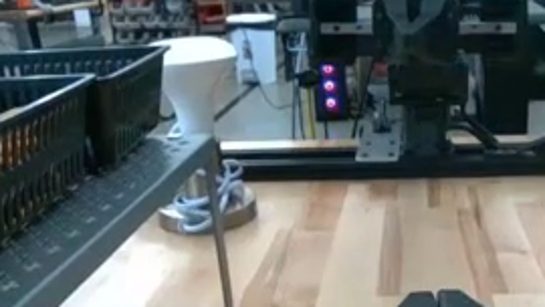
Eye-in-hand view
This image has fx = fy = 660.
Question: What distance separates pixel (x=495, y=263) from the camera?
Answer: roughly 51.6 cm

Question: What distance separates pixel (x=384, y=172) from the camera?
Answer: roughly 75.4 cm

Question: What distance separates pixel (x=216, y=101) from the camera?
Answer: roughly 65.7 cm

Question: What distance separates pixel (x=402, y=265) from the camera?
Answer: roughly 53.2 cm

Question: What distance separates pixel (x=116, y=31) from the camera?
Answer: roughly 432.0 cm

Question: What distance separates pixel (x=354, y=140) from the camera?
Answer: roughly 83.3 cm

